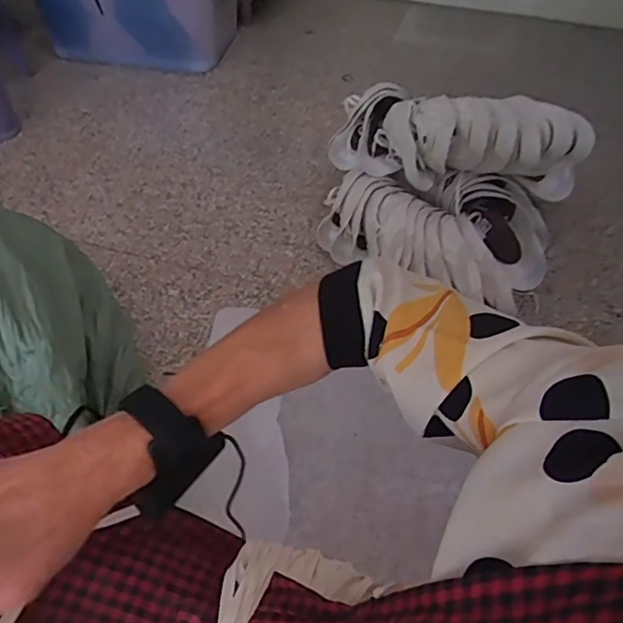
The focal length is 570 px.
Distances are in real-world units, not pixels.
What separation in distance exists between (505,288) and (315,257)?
0.38 m

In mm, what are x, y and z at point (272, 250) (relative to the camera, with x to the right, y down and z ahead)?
(-82, -129, 1203)

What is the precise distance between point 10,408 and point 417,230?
75.3cm

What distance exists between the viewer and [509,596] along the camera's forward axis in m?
0.24

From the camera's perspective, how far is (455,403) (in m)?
0.33

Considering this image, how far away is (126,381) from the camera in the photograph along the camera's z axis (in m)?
0.89

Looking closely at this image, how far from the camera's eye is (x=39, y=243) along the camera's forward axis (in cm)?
86.3

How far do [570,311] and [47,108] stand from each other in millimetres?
1416

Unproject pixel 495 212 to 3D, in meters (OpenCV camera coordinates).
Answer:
(0.372, -0.200, 1.153)

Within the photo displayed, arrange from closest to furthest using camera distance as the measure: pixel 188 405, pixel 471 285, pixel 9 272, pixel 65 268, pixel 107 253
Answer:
pixel 188 405 → pixel 9 272 → pixel 65 268 → pixel 471 285 → pixel 107 253

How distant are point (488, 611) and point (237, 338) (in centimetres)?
20.8

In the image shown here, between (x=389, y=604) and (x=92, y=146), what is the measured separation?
4.542ft

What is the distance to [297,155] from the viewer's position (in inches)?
57.22

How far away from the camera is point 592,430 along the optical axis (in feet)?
0.84

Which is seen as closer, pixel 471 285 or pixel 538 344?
pixel 538 344

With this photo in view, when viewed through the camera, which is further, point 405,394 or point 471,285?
point 471,285

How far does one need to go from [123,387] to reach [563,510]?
2.468ft

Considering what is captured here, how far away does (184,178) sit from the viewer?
4.449 feet

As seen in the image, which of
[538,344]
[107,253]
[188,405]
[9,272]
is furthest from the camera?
[107,253]

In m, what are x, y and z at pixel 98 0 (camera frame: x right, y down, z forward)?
(-0.562, -0.821, 1.502)

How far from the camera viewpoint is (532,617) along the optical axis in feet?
0.74

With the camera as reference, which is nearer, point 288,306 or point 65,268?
point 288,306

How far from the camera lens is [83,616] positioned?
36.1 centimetres
